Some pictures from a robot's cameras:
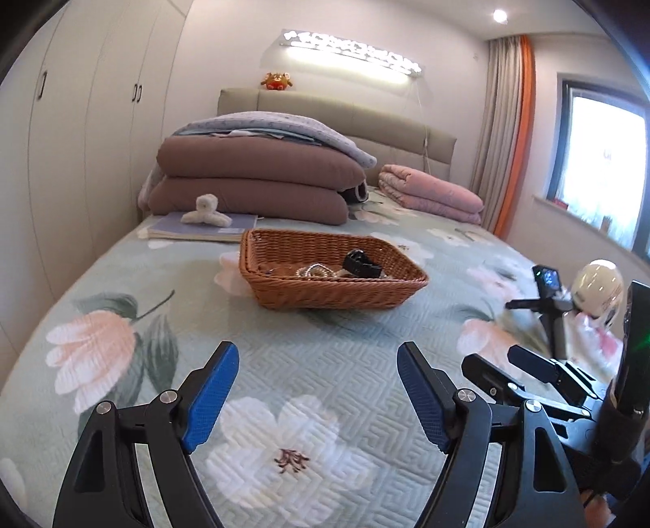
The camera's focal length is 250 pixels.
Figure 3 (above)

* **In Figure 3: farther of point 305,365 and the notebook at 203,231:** The notebook at 203,231.
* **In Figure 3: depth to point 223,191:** 63 cm.
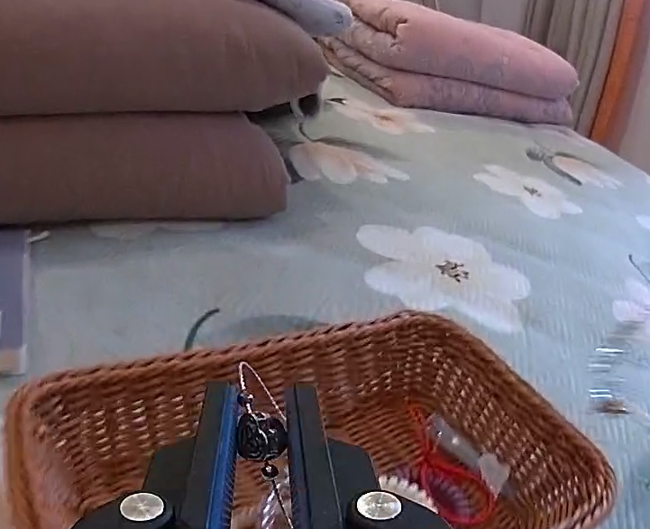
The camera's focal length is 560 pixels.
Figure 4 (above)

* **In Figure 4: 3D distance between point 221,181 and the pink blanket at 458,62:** 88 cm.
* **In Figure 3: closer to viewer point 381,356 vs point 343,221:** Point 381,356.
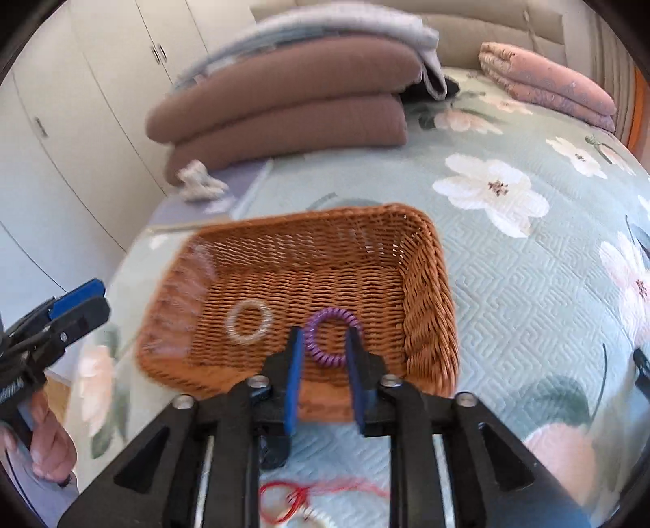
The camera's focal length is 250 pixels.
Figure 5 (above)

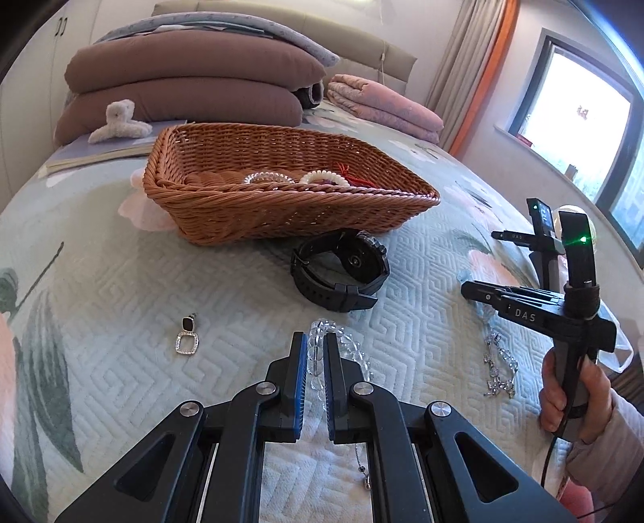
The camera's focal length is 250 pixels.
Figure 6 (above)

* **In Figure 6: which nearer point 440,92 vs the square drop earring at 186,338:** The square drop earring at 186,338.
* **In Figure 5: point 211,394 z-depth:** 16 cm.
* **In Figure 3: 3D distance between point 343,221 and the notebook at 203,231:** 42 cm.
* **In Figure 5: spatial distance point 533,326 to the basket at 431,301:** 14 cm.
